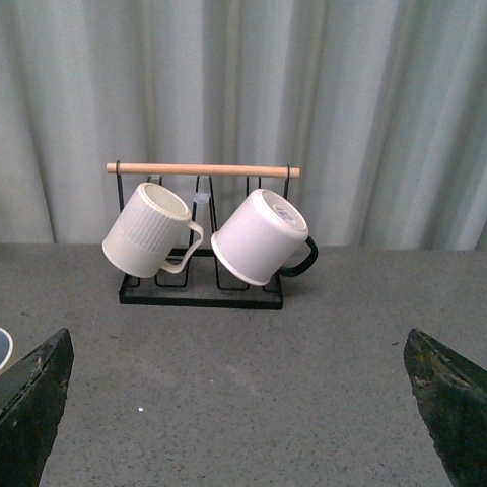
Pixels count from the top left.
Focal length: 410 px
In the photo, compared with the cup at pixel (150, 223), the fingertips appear lower.
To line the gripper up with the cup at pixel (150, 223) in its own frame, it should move 6.4 cm left and 14.3 cm down.
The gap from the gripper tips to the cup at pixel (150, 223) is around 38.4 cm.
